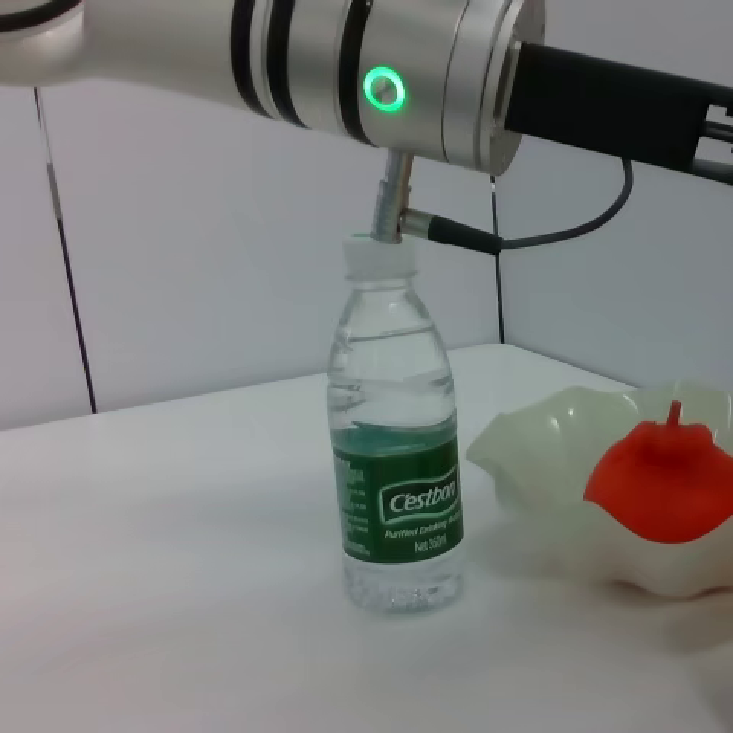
Operator: For the shortest reach from an image edge to the fruit plate at x=535, y=458, should the arm enter from the right or left edge?
A) left B) right
Robot: B
Operator: Suppose someone exchanges the positions of the orange at x=663, y=480 and the bottle at x=393, y=458; where would the orange at x=663, y=480 sit relative to the bottle at x=393, y=458 in the photo, left or right?
A) right B) left
Robot: B
Operator: Suppose the fruit plate at x=535, y=458 and a cup placed at the exact middle of the image trade positions. Which way does the fruit plate at x=535, y=458 travel, left or right?
A) left B) right
Robot: A
Operator: If the arm picks up the orange at x=663, y=480 and sets it down on the bottle at x=393, y=458, is its sideways motion in the image leftward?
A) yes B) no
Robot: A
